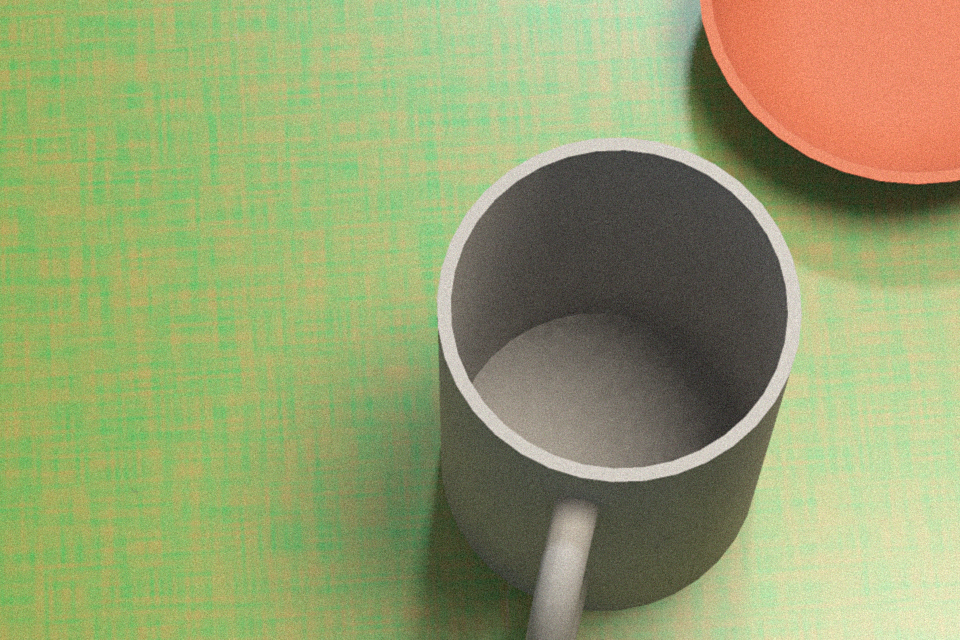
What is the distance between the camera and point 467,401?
0.712 metres

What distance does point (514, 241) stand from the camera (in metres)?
0.765

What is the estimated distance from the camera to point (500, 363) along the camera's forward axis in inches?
32.74

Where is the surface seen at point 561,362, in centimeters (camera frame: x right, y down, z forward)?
(2.1, 1.1, 83.2)

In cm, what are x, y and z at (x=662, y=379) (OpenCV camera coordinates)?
(4.6, 1.5, 83.0)

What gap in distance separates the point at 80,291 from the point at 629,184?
0.545ft

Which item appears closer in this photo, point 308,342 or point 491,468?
point 491,468

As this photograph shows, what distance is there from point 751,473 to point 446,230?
0.127m

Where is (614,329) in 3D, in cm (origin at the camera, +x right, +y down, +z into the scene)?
(3.4, 0.2, 83.5)

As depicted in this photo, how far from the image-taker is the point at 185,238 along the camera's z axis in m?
0.847

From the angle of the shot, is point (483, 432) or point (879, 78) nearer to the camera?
point (483, 432)

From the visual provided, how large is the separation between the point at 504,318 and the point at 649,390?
0.044 metres

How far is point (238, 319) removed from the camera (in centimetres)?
84.0

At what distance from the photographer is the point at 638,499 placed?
2.364 ft

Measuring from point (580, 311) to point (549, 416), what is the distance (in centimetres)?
2.9

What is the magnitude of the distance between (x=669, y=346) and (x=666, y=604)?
0.218 ft

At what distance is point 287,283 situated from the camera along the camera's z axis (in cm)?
84.3

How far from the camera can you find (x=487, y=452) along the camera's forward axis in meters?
0.729

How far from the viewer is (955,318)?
2.757ft

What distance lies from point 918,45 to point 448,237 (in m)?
0.134
